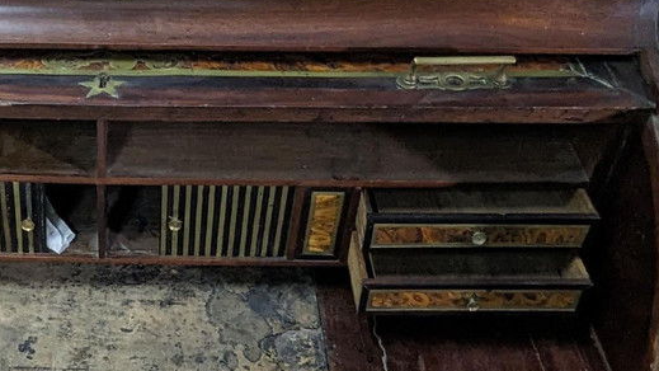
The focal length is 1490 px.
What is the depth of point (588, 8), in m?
1.659
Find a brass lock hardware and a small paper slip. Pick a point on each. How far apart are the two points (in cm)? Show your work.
Brass lock hardware: at (457, 73), depth ≈ 165.8 cm
Small paper slip: at (56, 230), depth ≈ 174.9 cm
Difference in the image plane ≈ 49.5 cm
Depth difference = 174.9 - 165.8 = 9.1 cm
Total distance = √(difference in the image plane² + depth difference²) = √(49.5² + 9.1²) = 50.3 cm
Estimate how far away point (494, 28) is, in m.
1.652
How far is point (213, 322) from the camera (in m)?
1.798
